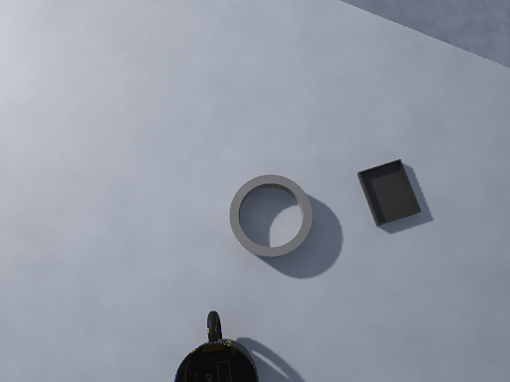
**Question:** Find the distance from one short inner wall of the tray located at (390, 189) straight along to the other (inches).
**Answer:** Around 2.6 inches

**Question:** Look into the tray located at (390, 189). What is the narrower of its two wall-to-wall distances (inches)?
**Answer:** Around 2.0 inches

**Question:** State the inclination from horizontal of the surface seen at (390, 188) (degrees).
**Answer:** Around 0°

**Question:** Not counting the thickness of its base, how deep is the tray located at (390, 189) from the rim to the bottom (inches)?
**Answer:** Around 0.3 inches

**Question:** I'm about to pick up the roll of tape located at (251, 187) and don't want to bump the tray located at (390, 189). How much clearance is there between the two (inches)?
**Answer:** Around 2.8 inches

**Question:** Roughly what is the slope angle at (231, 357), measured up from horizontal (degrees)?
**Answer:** Around 0°

